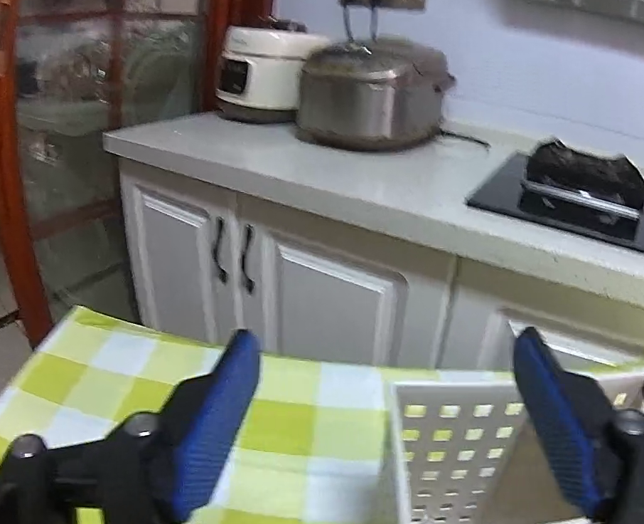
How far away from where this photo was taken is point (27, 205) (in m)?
0.883

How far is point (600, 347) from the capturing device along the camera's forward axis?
19.06 inches

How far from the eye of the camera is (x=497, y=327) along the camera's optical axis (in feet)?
1.823

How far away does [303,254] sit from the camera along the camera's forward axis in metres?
0.699

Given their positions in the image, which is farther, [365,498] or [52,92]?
[52,92]

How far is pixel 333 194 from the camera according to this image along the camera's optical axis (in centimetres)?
59.0

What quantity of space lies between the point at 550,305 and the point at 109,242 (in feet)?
3.711

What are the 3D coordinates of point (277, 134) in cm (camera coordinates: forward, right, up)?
(90.7, -9.9, 26.7)

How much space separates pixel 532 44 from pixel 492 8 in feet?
0.443

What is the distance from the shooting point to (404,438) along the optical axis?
0.203 m

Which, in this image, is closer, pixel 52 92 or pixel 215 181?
pixel 215 181

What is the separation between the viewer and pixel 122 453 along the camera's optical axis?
7.7 centimetres

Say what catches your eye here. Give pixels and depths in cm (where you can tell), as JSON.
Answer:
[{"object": "white cooker", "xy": [261, 71], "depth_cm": 90.8}, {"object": "green-checked tablecloth", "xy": [119, 413]}, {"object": "white perforated utensil basket", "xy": [460, 498], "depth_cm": 23.1}, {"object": "rice cooker", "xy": [372, 100], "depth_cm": 74.6}, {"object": "kitchen counter", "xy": [361, 185], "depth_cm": 62.2}]

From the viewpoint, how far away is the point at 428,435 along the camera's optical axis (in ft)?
0.662

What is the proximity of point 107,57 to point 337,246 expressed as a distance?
2.697 ft

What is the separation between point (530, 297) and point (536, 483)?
368mm

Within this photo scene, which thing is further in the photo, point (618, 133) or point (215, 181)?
point (618, 133)

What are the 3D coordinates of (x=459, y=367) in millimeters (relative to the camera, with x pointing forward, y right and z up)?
(615, 199, -159)
